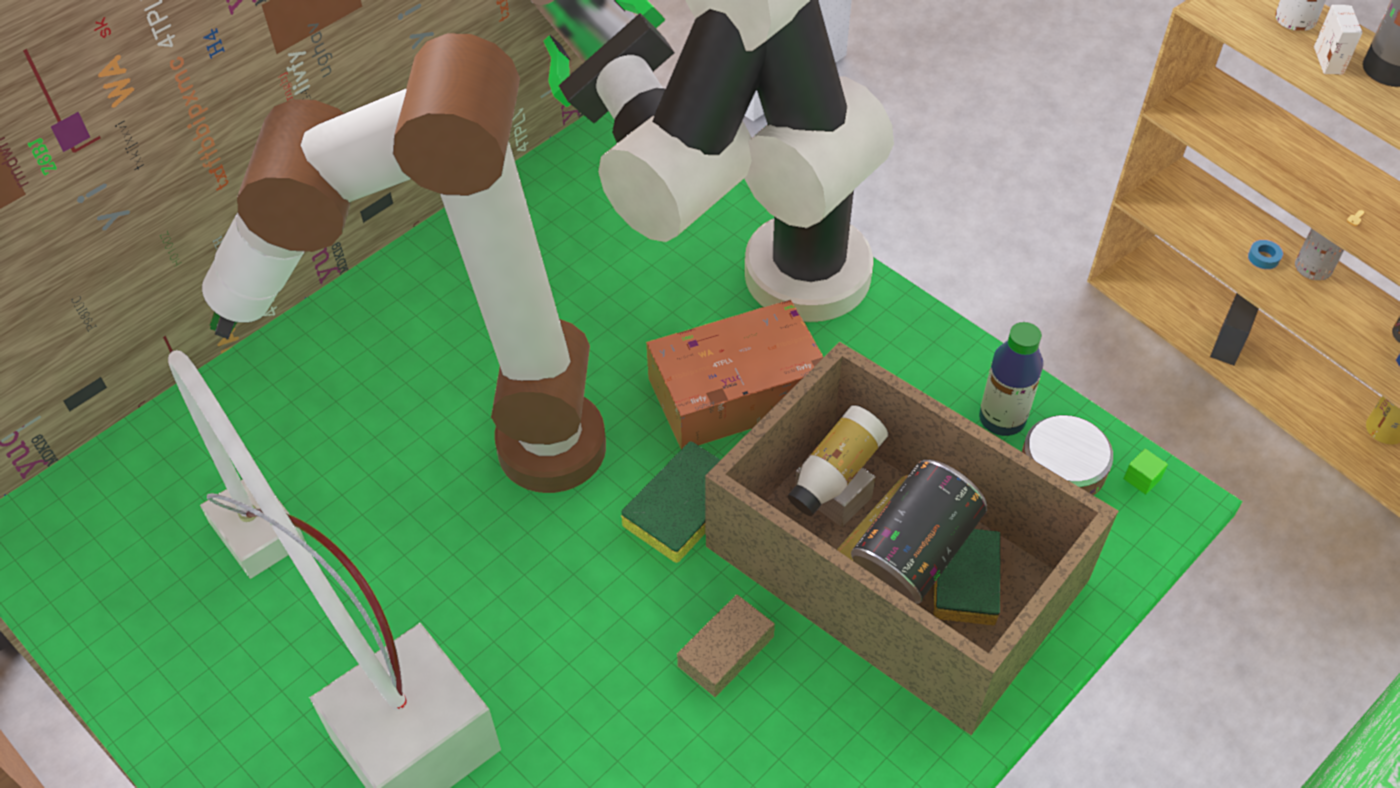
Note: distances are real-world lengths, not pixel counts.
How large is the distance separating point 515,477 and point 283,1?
0.493 meters

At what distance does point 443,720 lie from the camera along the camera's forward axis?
44.59 inches

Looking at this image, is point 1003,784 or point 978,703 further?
point 1003,784

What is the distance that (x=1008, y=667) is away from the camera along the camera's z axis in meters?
1.171

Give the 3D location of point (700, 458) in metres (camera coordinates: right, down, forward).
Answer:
(0.000, 0.063, 1.362)

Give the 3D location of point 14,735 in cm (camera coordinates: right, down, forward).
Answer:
(-109.6, 54.6, 222.8)

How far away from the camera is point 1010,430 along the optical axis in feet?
4.591

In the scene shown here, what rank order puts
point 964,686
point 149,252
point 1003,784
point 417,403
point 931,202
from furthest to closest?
point 931,202 → point 1003,784 → point 417,403 → point 149,252 → point 964,686

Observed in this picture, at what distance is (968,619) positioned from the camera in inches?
49.95

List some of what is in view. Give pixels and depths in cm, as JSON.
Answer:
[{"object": "can", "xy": [921, 529], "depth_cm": 119.4}, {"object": "bottle", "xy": [1012, 381], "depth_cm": 133.8}]

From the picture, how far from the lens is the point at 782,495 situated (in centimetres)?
136.2

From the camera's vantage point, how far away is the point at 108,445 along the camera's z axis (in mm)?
1408

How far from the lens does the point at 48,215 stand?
1.226m

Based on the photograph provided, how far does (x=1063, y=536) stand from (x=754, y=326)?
1.219 ft

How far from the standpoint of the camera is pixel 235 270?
46.04 inches

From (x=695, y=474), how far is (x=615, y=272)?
303 millimetres

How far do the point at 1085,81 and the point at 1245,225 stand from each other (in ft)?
2.384

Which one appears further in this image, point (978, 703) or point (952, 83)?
point (952, 83)
